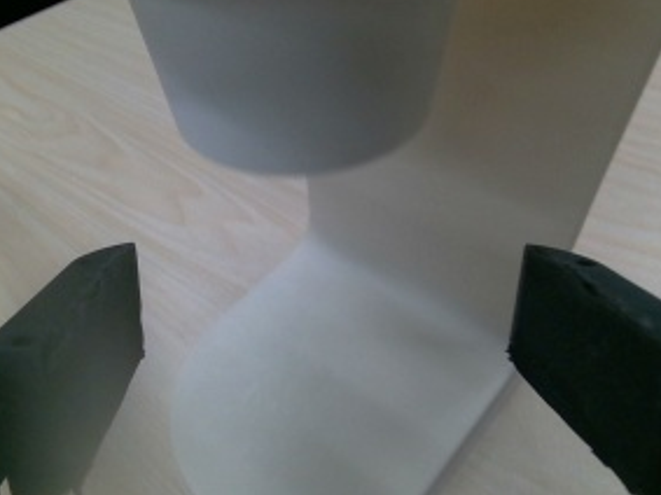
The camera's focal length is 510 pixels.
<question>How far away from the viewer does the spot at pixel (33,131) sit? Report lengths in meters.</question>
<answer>About 0.337 meters.</answer>
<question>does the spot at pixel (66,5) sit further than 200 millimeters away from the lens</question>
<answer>Yes.</answer>
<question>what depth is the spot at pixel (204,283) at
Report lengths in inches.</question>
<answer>About 9.2 inches.</answer>
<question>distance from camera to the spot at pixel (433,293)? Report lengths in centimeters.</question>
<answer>About 20.5 centimeters.</answer>
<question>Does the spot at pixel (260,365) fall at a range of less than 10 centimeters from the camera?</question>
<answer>No.</answer>
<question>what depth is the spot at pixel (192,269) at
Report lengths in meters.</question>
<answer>About 0.240 meters.</answer>
